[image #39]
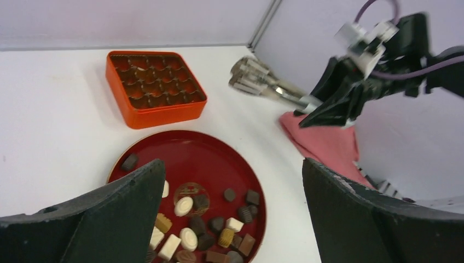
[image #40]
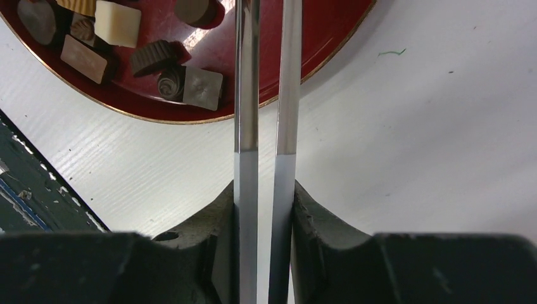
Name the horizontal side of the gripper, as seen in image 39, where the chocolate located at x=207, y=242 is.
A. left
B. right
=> A
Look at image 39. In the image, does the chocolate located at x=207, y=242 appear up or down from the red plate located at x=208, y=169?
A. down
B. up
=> A
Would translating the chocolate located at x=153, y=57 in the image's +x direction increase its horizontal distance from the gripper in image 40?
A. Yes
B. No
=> B
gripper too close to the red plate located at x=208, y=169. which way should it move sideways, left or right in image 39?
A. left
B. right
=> B
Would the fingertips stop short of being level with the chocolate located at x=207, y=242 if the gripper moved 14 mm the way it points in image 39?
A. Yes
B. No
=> A
